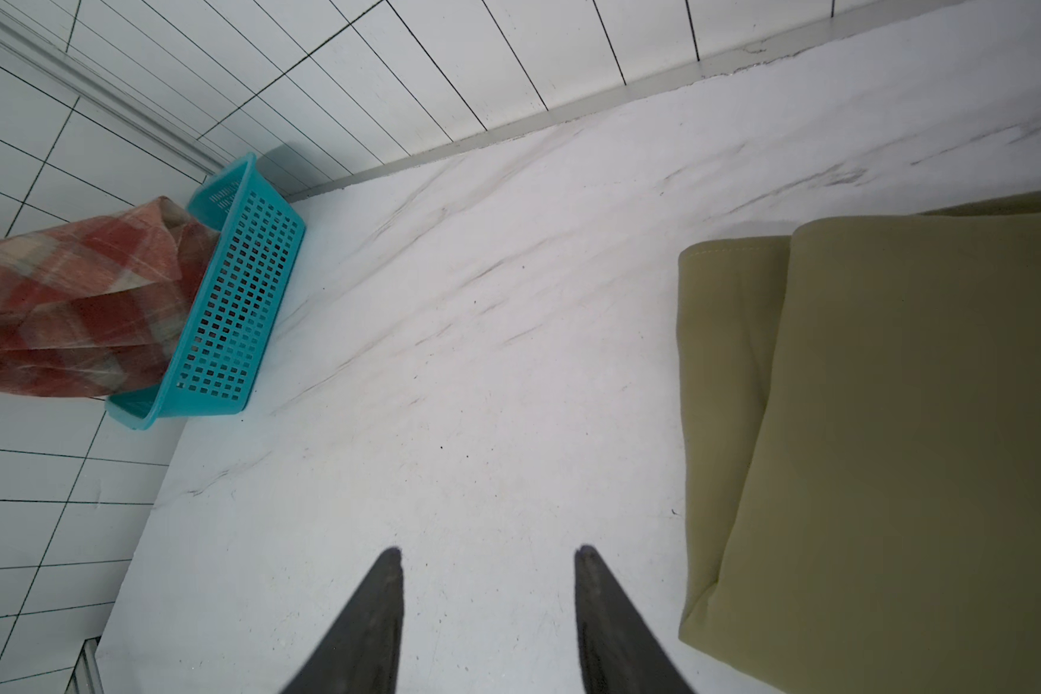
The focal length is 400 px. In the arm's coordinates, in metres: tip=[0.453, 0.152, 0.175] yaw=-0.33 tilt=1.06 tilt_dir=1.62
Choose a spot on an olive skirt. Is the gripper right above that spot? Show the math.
Olive skirt: at (889, 417)
Going straight down, the gripper lands at: (648, 562)
Offset right in the image: about 0.110 m
Offset up in the image: about 0.047 m
Image right, in the arm's axes = (cos(yaw), sin(yaw)) = (cos(-0.33), sin(-0.33)) = (0.946, -0.324)
Image up, in the arm's axes = (-sin(yaw), cos(yaw)) = (0.324, 0.946)
Move = offset right * image right + offset up * image up = 0.110 * (0.946, -0.324) + 0.047 * (0.324, 0.946) = (0.119, 0.009) m
Target = tip + move = (0.453, 0.152) + (0.119, 0.009) = (0.572, 0.161) m
Length of the move = sqrt(0.119^2 + 0.009^2) = 0.119 m
Lined up (within 0.02 m)? 0.119 >= 0.02, so no
